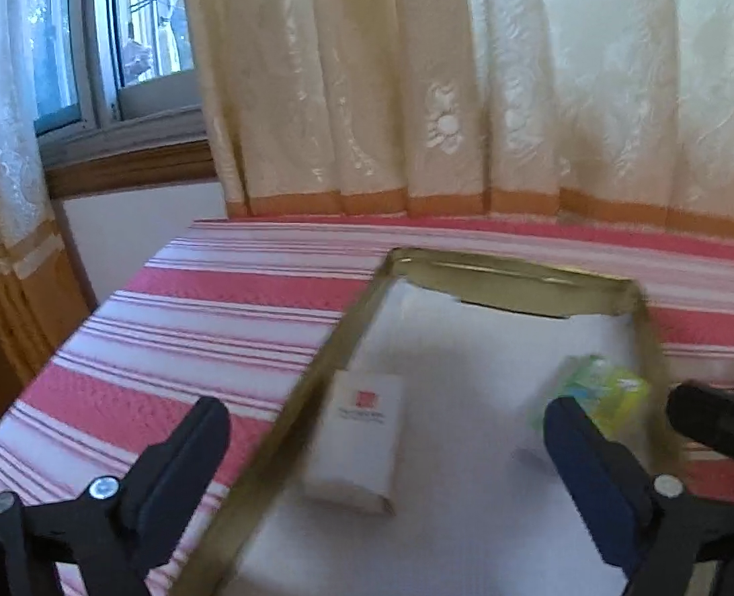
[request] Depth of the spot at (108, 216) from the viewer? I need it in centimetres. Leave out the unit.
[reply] 63.1
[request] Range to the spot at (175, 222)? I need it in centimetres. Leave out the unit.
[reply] 61.4
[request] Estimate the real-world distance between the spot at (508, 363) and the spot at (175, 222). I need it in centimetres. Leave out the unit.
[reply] 56.4
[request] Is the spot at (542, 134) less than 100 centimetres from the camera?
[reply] Yes
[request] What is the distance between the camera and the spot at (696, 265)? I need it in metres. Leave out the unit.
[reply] 0.364
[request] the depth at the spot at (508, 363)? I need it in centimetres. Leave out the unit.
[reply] 26.6
